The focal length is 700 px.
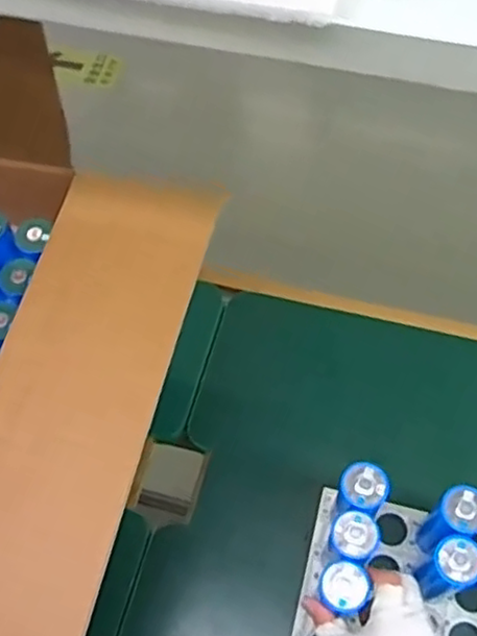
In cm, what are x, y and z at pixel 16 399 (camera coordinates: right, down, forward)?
(-17.4, 6.5, 55.2)

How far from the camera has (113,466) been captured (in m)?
0.520

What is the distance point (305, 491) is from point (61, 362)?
34.4cm

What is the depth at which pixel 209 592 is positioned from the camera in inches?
28.29

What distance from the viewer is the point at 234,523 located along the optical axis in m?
0.745

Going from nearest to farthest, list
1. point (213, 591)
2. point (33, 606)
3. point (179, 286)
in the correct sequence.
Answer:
point (33, 606) < point (179, 286) < point (213, 591)

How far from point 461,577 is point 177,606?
30.1 centimetres

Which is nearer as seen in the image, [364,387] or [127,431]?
[127,431]

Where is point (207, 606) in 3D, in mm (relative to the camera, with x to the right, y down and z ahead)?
(-32, 297, 713)

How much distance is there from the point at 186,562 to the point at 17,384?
0.957ft

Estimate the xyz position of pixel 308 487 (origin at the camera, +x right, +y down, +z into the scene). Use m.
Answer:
(0.078, 0.190, 0.780)

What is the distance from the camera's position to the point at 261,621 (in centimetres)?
70.3

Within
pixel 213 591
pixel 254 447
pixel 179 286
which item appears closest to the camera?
pixel 179 286

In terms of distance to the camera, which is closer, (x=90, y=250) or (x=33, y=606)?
(x=33, y=606)

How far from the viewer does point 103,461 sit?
522 millimetres

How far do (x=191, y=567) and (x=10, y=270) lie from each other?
0.354 metres

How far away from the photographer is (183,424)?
78.9 cm

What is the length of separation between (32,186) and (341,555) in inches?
21.35

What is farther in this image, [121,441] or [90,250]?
[90,250]

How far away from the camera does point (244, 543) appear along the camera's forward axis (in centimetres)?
73.8

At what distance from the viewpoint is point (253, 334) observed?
2.802 feet

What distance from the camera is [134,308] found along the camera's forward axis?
57.2cm

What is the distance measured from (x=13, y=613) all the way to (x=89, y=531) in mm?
74
